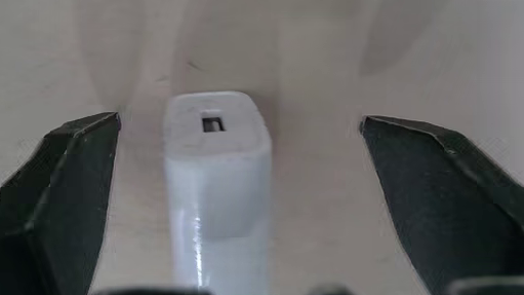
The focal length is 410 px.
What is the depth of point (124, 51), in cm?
10.7
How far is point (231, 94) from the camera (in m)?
0.103
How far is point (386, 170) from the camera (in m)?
0.093
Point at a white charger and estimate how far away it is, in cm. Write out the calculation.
Pixel: (216, 150)
Edges: (168, 206), (269, 206)
Size in pixels = 269 - 168 = 101 px
Actual size ≈ 2.2 cm
Depth = focal length × actual size / size in pixels = 410 × 2.2 / 101 = 8.9 cm
